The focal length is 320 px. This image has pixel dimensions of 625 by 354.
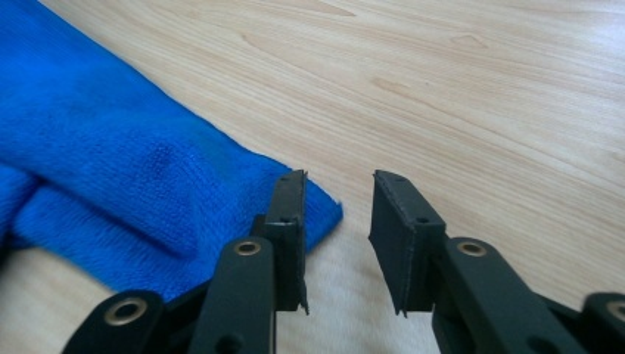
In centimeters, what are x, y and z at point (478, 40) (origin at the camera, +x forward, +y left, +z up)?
(19.4, -10.2, 8.3)

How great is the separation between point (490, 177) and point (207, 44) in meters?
0.178

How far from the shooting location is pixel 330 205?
0.127 metres

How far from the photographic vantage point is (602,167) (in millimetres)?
144

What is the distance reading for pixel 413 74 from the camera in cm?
18.0

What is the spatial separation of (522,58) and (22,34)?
0.289m

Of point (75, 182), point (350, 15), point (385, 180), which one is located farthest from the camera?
point (350, 15)

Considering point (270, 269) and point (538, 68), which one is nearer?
point (270, 269)

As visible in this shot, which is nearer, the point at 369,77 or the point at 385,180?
the point at 385,180

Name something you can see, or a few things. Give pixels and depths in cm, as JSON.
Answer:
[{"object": "cloth", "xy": [133, 183], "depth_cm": 11.6}]

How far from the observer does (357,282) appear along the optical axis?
0.121 metres

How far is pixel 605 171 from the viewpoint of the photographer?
5.60 inches

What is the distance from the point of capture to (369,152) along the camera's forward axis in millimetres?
153

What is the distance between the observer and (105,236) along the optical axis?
0.371 feet

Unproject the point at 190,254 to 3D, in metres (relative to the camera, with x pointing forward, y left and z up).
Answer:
(0.108, 0.041, -0.026)

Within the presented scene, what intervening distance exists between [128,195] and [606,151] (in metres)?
0.206

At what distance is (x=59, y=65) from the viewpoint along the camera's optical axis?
0.179 metres

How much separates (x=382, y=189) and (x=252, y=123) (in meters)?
0.094
